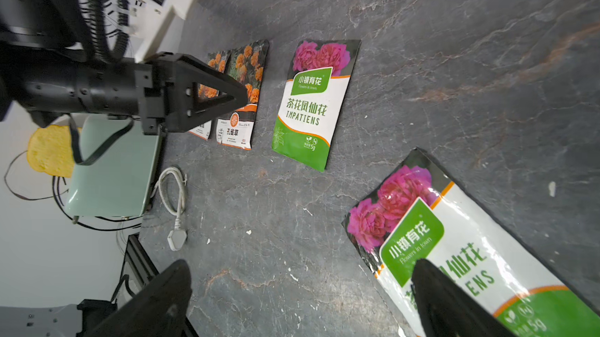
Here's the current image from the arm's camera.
gripper advance to level with the red-pink flower-field packet at (417, 218) (cm) ... 8.5
lateral correction for the red-pink flower-field packet at (417, 218) ... right
